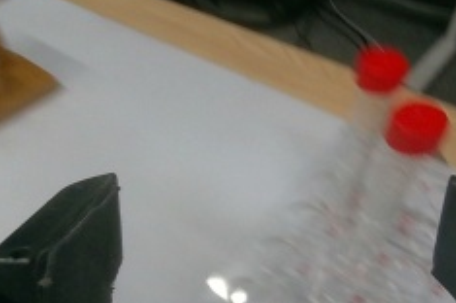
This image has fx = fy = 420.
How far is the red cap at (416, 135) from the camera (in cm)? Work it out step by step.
True size ~ 1.8 cm
Edge pixels: (416, 103), (416, 154)
Size in pixels = 154 - 103 = 51 px
Depth = focal length * true size / size in pixels = 420 * 1.8 / 51 = 14.8 cm
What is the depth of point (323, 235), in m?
0.27
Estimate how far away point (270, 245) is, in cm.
26.3
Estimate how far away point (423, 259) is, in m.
0.25
